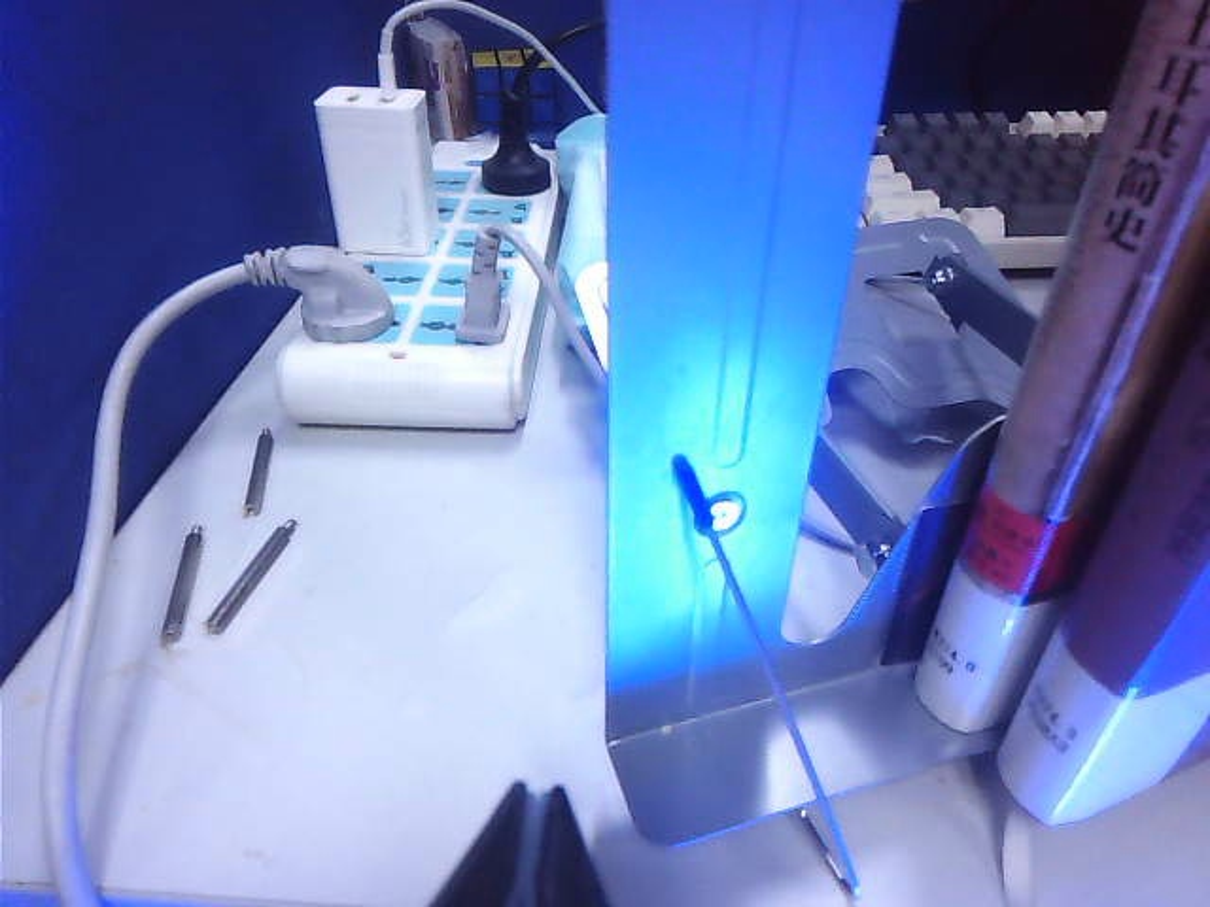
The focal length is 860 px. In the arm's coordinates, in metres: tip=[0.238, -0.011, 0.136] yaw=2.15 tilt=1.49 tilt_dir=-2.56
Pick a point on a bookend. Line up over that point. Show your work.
Bookend: at (745, 380)
Going straight down, the gripper lands: below the picture
Error right in the picture ~ 0.032 m
Error up in the picture ~ 0.080 m
Picture right, in the arm's axes = (cos(yaw), sin(yaw)) = (cos(2.15), sin(2.15)) = (-0.547, 0.837)
Picture up, in the arm's axes = (-sin(yaw), cos(yaw)) = (-0.837, -0.547)
Move = error right * picture right + error up * picture up = 0.032 * (-0.547, 0.837) + 0.080 * (-0.837, -0.547) = (-0.084, -0.017) m
New position = tip + move = (0.238, -0.011) + (-0.084, -0.017) = (0.154, -0.028) m
Length of the move = sqrt((-0.084)**2 + (-0.017)**2) = 0.086 m
Lined up before moving (within 0.02 m)? 0.086 >= 0.02, so no
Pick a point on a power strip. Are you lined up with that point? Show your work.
Power strip: at (426, 322)
Going straight down, the gripper lands: below the picture
Error right in the picture ~ -0.073 m
Error up in the picture ~ 0.264 m
Picture right, in the arm's axes = (cos(yaw), sin(yaw)) = (cos(2.15), sin(2.15)) = (-0.547, 0.837)
Picture up, in the arm's axes = (-sin(yaw), cos(yaw)) = (-0.837, -0.547)
Move = error right * picture right + error up * picture up = -0.073 * (-0.547, 0.837) + 0.264 * (-0.837, -0.547) = (-0.181, -0.206) m
New position = tip + move = (0.238, -0.011) + (-0.181, -0.206) = (0.057, -0.217) m
Length of the move = sqrt((-0.181)**2 + (-0.206)**2) = 0.274 m
Lined up (within 0.02 m)? 0.274 >= 0.02, so no
